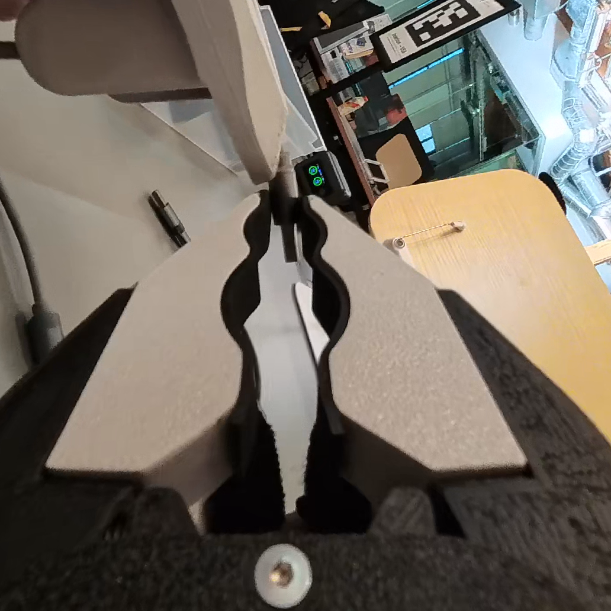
> From the viewpoint of this shot, is the point at (350, 143) under 200 centimeters away?
A) No
B) Yes
A
> I'd like to know the distance between the point at (195, 320) and the point at (604, 345).
A) 26.5 centimeters
B) 109.6 centimeters
C) 13.0 centimeters
D) 53.8 centimeters
D
> What's the camera depth reading for the point at (89, 78)?
A) 3.8 centimeters
B) 6.5 centimeters
C) 2.2 centimeters
D) 11.1 centimeters
D
> Is the point at (349, 298) nearer the camera than the point at (604, 345), or is it the reverse?
A) the point at (604, 345)
B) the point at (349, 298)
B
> How far away does the point at (195, 320) sit from the point where this was shot?
A) 17.6 centimeters
B) 12.5 centimeters
C) 8.8 centimeters
D) 6.2 centimeters
C
> In this picture, how far from the camera is the point at (47, 23)?
A) 10.4 centimeters
B) 5.9 centimeters
A
> Give an estimate of the distance between the point at (349, 298) and the point at (89, 78).
A) 21.9 centimeters
B) 13.6 centimeters
C) 8.5 centimeters
C
